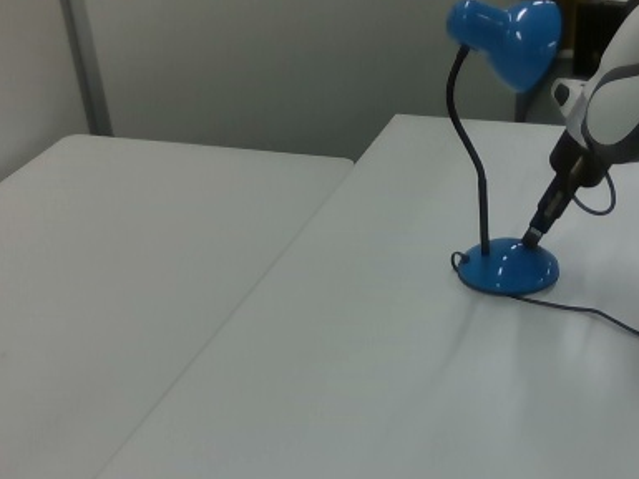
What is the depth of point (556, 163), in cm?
127.9
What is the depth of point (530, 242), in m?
1.38
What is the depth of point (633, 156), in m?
1.09
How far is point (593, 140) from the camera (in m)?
1.11
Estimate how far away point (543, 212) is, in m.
1.29
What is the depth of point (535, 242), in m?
1.39
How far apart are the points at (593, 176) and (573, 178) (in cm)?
2.5
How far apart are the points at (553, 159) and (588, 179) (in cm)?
5.1
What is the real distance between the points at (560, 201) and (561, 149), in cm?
6.5
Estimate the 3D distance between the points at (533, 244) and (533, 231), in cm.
2.0
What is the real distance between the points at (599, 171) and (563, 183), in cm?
4.6
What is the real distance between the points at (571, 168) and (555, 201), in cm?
4.8
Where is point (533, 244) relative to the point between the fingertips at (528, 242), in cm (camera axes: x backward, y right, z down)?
1.8, 0.3, 0.5
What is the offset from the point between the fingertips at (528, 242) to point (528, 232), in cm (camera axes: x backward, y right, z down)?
1.7, -0.3, -1.1
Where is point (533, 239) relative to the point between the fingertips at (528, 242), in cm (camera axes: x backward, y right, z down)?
2.2, 0.3, -0.1
